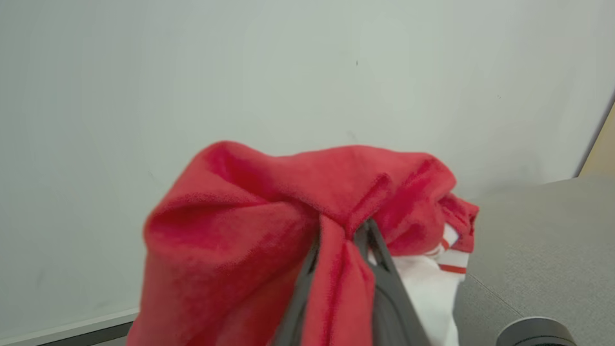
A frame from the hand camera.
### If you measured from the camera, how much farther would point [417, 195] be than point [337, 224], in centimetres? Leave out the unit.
2.3

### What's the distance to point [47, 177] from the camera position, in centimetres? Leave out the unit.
53.4

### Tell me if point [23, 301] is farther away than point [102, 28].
Yes

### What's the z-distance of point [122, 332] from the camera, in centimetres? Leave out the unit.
68.4

